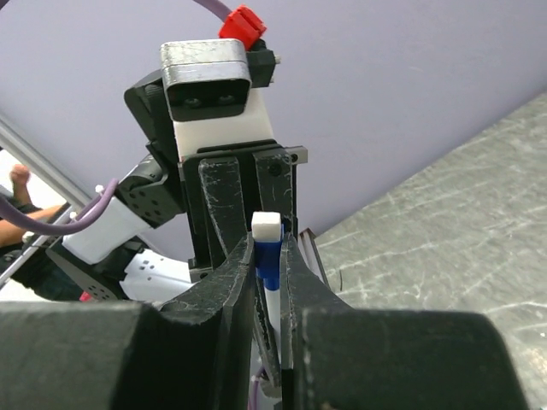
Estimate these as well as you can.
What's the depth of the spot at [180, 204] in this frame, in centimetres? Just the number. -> 30.4
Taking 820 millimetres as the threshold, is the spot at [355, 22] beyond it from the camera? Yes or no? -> No.
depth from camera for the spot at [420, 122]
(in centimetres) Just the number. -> 66.1
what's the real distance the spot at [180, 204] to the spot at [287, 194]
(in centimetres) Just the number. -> 14.6
